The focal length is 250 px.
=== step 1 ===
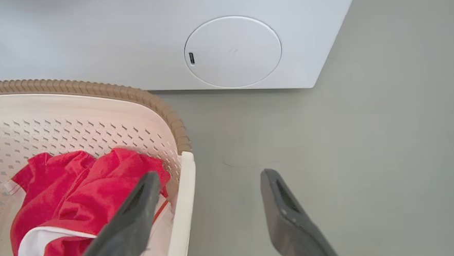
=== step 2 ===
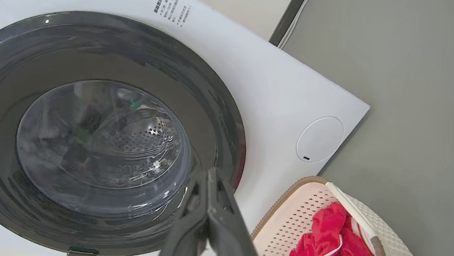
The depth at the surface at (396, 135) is 22.0 inches.
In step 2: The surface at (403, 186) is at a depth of 19.7 inches.
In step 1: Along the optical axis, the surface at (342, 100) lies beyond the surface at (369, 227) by 3.3 inches.
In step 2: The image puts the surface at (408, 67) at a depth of 23.6 inches.
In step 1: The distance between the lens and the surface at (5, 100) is 10.0 inches.
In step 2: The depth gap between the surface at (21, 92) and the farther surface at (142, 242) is 7.0 inches.
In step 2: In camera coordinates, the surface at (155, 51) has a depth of 15.6 inches.
